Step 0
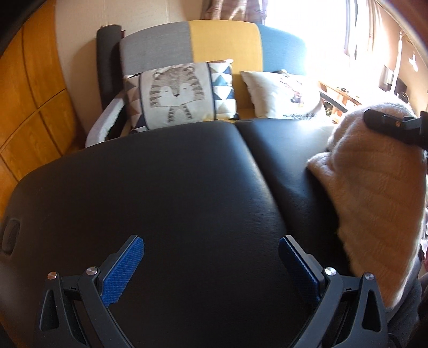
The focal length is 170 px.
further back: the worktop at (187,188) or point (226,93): point (226,93)
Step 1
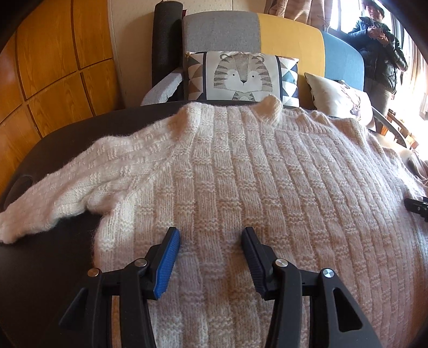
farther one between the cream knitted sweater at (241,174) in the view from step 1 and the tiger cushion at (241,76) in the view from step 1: the tiger cushion
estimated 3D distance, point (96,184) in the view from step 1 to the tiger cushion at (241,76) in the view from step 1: 667 mm
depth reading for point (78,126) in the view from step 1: 326 mm
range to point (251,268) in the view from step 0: 175 mm
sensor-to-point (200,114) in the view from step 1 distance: 210 mm
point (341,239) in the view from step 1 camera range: 102 mm
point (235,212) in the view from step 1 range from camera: 125 mm
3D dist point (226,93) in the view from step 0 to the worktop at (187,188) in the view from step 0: 614 mm
